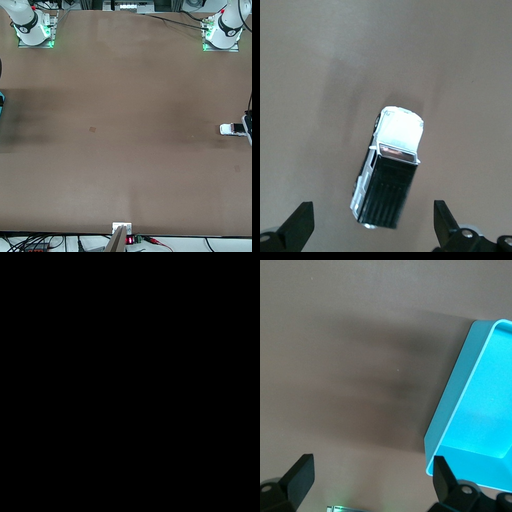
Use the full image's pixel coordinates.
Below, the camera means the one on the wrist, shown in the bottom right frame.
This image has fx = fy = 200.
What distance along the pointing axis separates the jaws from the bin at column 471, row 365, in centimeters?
18.2
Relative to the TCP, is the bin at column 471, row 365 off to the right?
yes
